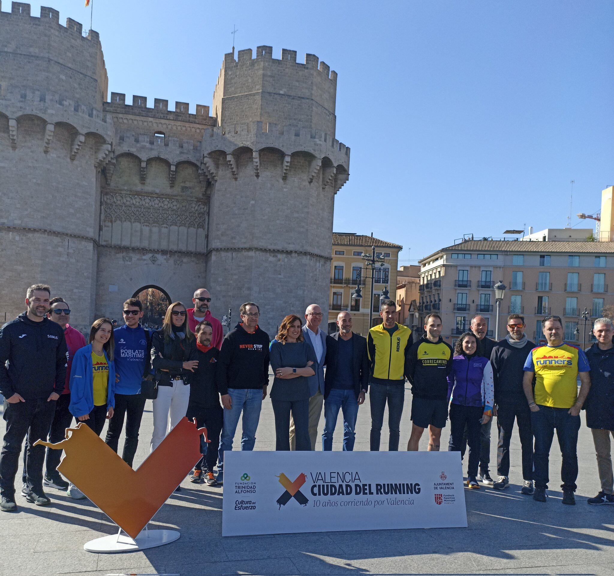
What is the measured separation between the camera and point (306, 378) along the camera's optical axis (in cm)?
566

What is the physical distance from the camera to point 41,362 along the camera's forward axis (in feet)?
15.8

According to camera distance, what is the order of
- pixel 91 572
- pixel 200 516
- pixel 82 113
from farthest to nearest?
1. pixel 82 113
2. pixel 200 516
3. pixel 91 572

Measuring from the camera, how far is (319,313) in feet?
19.3

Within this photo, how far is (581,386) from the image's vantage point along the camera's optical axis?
5508mm

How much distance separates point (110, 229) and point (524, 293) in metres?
31.5

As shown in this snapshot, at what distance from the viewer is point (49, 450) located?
215 inches

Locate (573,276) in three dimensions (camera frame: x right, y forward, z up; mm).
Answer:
(20368, 42906, 883)

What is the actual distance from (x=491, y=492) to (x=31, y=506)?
14.0ft

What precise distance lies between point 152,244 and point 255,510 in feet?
72.9

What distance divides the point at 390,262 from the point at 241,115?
2425 centimetres

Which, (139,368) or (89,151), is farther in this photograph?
(89,151)

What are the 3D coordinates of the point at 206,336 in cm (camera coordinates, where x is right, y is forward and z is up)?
(-101, 563, -49)

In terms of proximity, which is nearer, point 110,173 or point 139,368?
point 139,368

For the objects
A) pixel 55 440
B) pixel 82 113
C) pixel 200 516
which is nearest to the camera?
pixel 200 516

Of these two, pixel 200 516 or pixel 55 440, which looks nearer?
pixel 200 516

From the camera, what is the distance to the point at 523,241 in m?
45.3

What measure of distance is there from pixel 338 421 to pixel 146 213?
18.4 metres

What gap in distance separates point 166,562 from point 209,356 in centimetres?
232

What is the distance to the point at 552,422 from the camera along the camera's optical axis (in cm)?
556

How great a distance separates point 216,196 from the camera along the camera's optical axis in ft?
79.9

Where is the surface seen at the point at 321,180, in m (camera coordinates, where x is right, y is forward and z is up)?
(0.64, 24.73, 4.72)

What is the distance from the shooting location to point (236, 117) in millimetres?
24000
